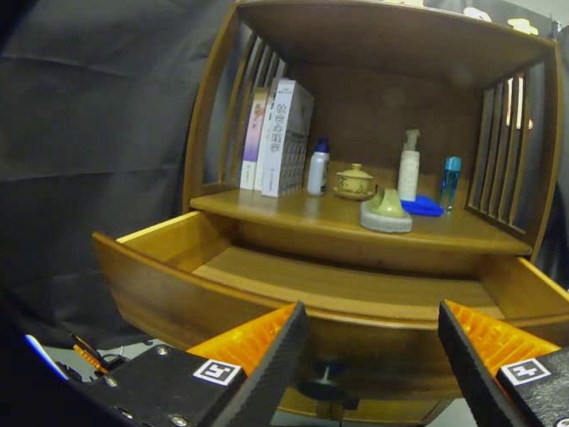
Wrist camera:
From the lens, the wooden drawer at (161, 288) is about 18.2 cm away.
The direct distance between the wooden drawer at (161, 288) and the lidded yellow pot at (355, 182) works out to 46.5 cm.
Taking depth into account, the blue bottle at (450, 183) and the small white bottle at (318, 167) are 29.2 cm apart.
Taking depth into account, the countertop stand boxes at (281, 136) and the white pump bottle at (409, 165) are 28.8 cm apart.
